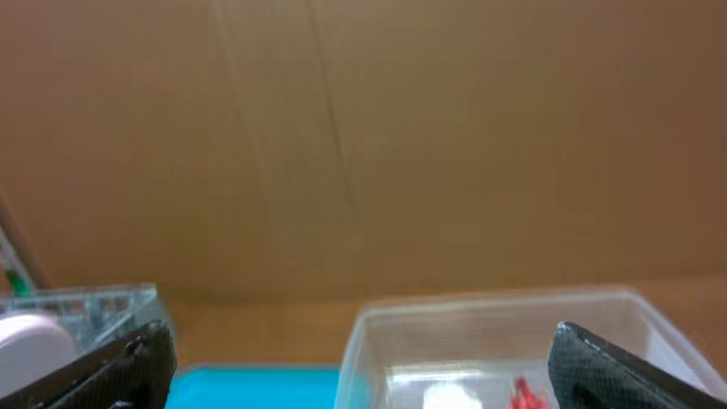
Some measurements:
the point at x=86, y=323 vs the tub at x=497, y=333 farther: point at x=86, y=323
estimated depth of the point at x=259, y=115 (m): 0.638
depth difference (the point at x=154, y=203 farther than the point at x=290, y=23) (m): 0.160
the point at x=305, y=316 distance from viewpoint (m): 0.702
